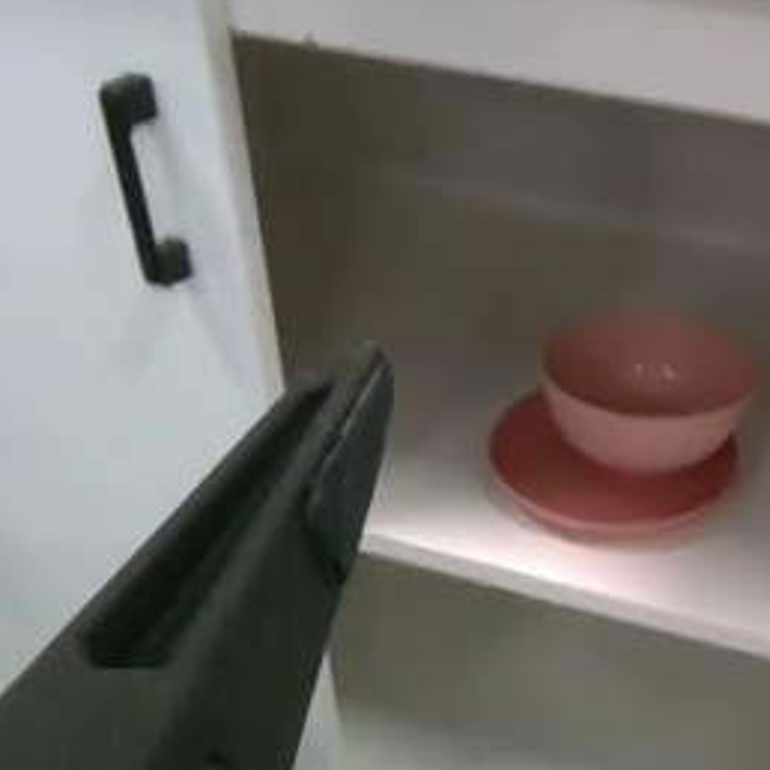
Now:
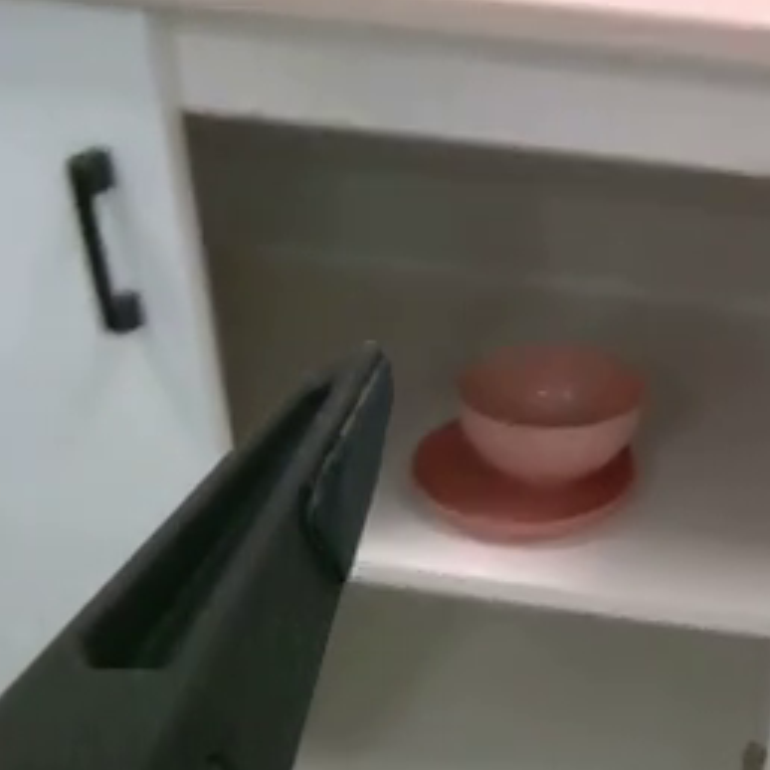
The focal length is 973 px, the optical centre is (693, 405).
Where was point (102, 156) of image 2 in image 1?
[141, 83]
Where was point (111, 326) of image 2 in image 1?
[154, 277]
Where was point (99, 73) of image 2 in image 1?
out of view
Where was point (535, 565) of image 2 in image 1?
[612, 572]
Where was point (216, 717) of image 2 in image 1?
on the gripper
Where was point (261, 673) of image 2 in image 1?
on the gripper
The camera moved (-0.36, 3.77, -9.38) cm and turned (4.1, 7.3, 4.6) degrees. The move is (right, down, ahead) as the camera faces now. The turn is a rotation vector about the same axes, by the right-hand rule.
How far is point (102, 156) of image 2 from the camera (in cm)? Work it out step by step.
In image 1: (141, 83)
Lens distortion: small
With the camera's turn undone = (141, 83) rotated by (-4.1, -7.3, -4.6) degrees = (-47, 187)
Shift in x = -47 - 102 = -149 px
Pixels from centre = -47 - 693 = -740 px
Depth = (focal length · move right - pixels from centre · move ahead) / shift = (973 · (-0.36) - (-740) · (-9.38)) / (-149) = (-350.28 - 6941.2) / (-149) = -7291.48 / (-149) = 48.9 cm
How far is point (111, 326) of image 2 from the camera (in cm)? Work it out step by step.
In image 1: (154, 277)
Lens distortion: small
With the camera's turn undone = (154, 277) rotated by (-4.1, -7.3, -4.6) degrees = (-24, 392)
Shift in x = -24 - 111 = -135 px
Pixels from centre = -24 - 693 = -717 px
Depth = (focal length · move right - pixels from centre · move ahead) / shift = (973 · (-0.36) - (-717) · (-9.38)) / (-135) = (-350.28 - 6725.46) / (-135) = -7075.74 / (-135) = 52.4 cm
